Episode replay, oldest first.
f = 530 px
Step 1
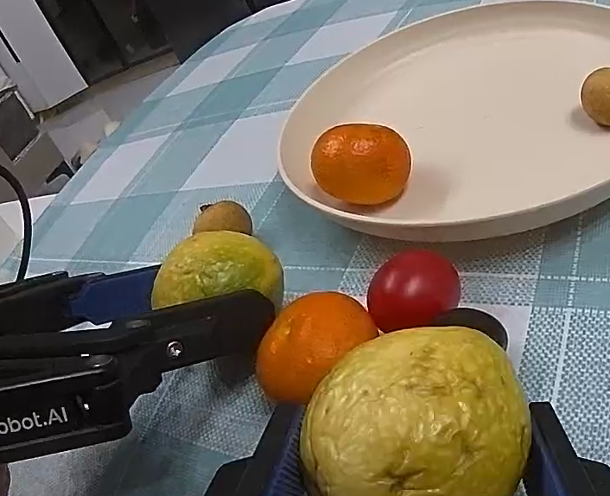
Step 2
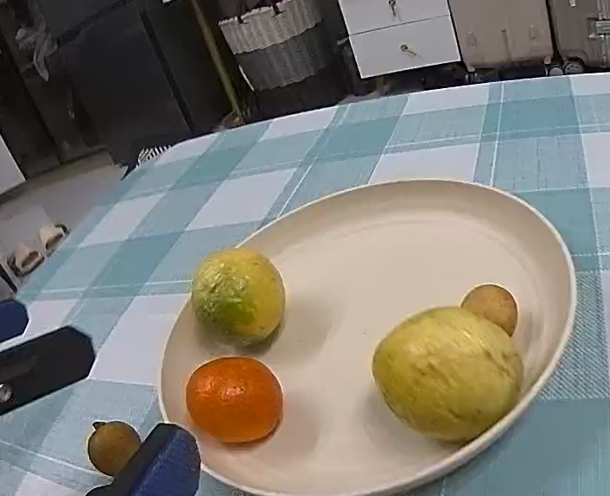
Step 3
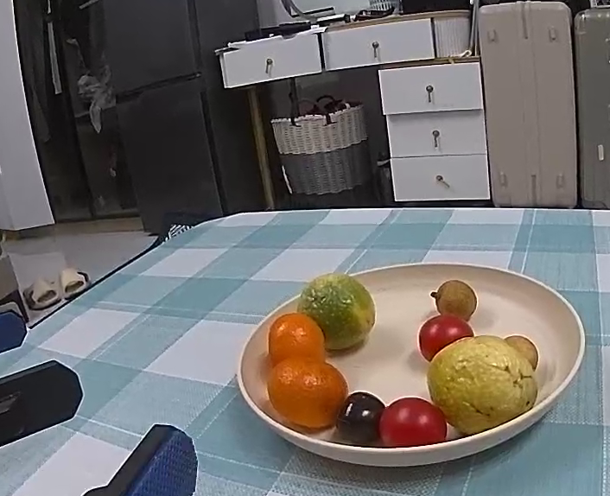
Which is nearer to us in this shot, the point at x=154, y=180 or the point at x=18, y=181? point at x=154, y=180
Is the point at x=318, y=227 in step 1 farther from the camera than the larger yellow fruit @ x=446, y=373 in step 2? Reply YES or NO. YES.
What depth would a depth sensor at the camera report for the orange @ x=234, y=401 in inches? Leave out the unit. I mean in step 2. 9.3
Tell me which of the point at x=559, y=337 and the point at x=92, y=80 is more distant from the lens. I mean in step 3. point at x=92, y=80
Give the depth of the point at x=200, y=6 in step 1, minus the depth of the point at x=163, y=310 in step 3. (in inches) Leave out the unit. 79.1
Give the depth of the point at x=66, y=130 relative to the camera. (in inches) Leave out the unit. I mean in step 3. 131.0
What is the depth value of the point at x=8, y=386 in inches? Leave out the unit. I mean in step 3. 5.0
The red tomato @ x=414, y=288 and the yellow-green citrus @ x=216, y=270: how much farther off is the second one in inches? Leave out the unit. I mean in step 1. 1.1
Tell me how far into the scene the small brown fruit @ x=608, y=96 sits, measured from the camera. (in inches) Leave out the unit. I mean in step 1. 8.7
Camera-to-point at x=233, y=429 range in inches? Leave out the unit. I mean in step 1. 8.5
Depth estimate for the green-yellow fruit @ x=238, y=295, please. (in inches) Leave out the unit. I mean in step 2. 11.5
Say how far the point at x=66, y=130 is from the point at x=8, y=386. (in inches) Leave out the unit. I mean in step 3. 144.6
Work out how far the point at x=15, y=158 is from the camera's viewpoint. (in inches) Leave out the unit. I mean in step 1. 71.2
